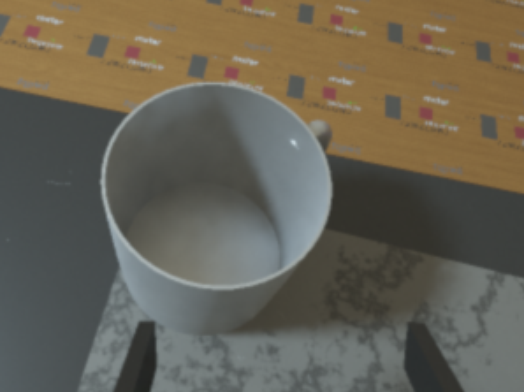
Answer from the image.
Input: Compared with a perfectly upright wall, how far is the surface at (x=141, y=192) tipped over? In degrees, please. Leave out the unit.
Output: 2
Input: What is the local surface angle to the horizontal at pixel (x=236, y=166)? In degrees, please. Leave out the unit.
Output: 89
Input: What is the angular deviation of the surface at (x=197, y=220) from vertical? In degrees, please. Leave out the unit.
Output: 90
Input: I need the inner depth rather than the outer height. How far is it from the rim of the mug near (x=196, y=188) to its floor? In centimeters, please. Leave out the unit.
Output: 10.2
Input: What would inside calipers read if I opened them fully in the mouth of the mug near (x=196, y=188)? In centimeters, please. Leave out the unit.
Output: 9.6
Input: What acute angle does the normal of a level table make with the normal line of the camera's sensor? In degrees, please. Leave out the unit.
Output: 27
